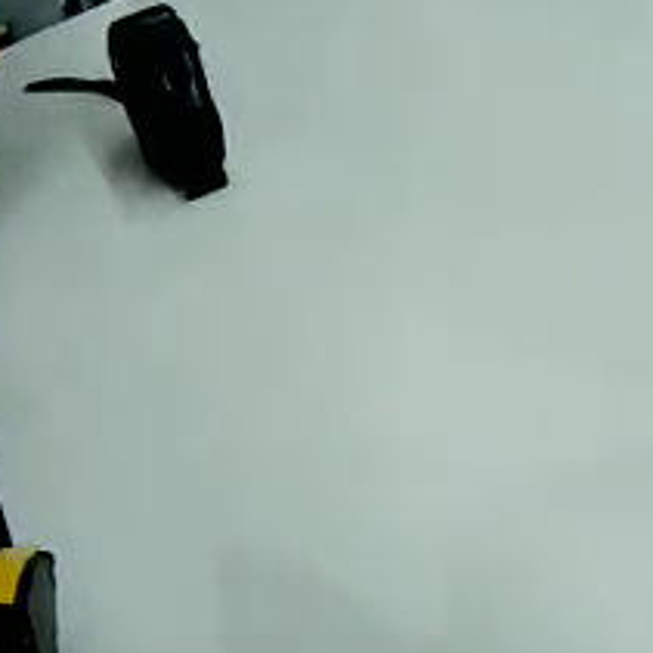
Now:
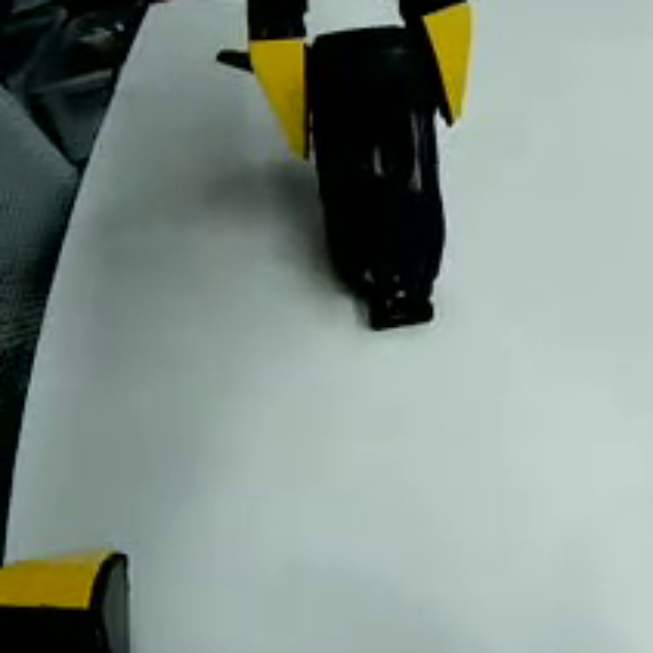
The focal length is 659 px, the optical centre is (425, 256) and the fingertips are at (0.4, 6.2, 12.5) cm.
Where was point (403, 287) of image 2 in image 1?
[204, 174]
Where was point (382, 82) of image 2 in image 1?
[157, 35]
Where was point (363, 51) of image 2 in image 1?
[139, 22]
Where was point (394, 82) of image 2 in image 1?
[165, 33]
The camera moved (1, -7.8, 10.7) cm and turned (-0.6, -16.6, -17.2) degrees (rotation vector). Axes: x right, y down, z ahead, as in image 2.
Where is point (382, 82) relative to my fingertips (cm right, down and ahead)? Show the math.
Match in image 1: (157, 35)
Lens distortion: too large to triangulate
Estimated depth ≈ 22.2 cm
Right of the camera = (x - centre x) * depth / focal length = (382 - 425) * 22.2 / 659 = -1.4 cm
Down from the camera = (y - centre y) * depth / focal length = (82 - 256) * 22.2 / 659 = -5.9 cm
Offset = (right, down, depth) - fingertips = (-1.4, -5.9, 22.2) - (0.4, 6.2, 12.5) = (-1.8, -12.1, 9.7) cm
Between the fingers? no
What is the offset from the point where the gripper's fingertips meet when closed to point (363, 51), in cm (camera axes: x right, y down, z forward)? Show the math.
Match in image 1: (139, 22)
Lens distortion: too large to triangulate
Estimated depth ≈ 22.7 cm
Right of the camera ≈ -2.2 cm
Down from the camera ≈ -7.4 cm
Offset = (right, down, depth) - fingertips = (-2.2, -7.4, 22.7) - (0.4, 6.2, 12.5) = (-2.6, -13.6, 10.2) cm
Between the fingers? no
